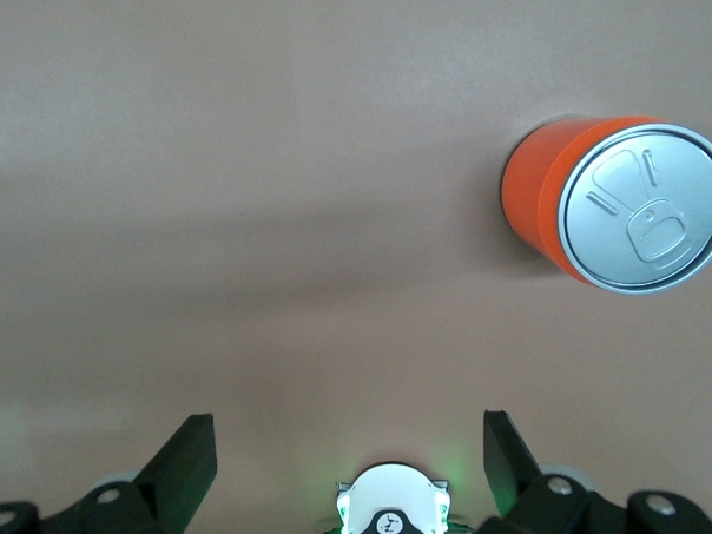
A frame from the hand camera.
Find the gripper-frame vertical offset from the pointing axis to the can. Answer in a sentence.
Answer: In the end effector frame, the vertical misalignment between the approach axis and the can is 80mm up.
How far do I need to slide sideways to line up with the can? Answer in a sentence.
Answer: The left/right displacement of the can relative to the tool tip is 240mm to the right.
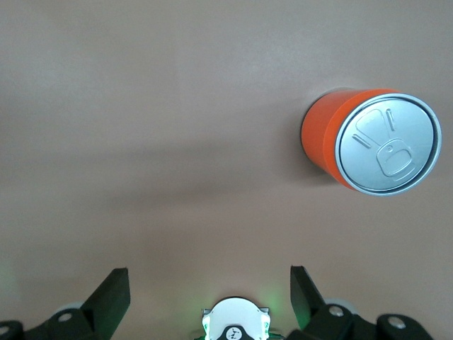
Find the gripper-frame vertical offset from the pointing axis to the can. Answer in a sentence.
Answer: In the end effector frame, the vertical misalignment between the approach axis and the can is 80mm up.
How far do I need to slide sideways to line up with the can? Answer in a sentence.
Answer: The left/right displacement of the can relative to the tool tip is 240mm to the right.
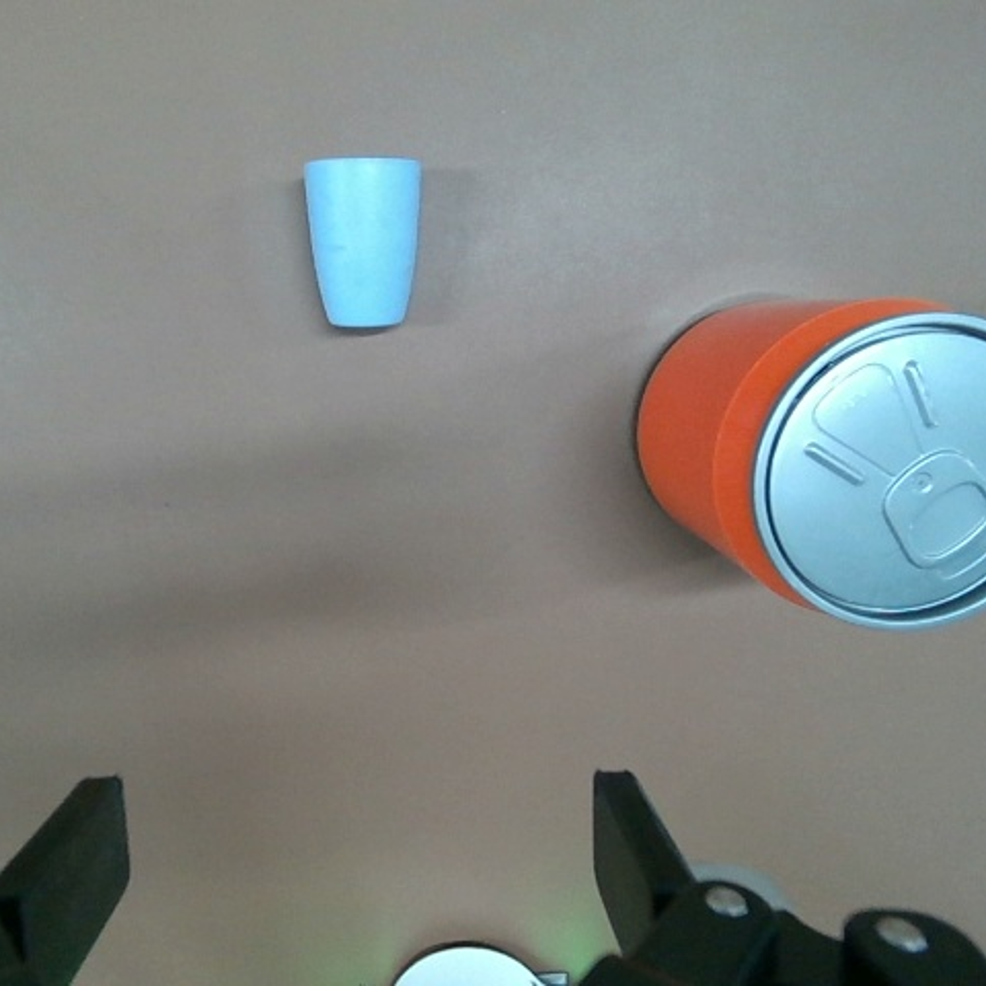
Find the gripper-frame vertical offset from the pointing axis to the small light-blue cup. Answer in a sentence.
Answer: In the end effector frame, the vertical misalignment between the approach axis and the small light-blue cup is 208mm up.
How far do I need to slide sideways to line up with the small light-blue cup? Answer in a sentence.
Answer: The left/right displacement of the small light-blue cup relative to the tool tip is 19mm to the left.
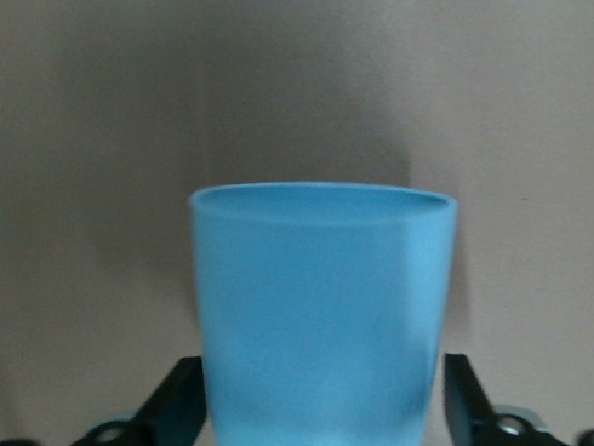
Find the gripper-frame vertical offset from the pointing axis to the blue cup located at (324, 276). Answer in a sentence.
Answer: In the end effector frame, the vertical misalignment between the approach axis and the blue cup is 45mm up.
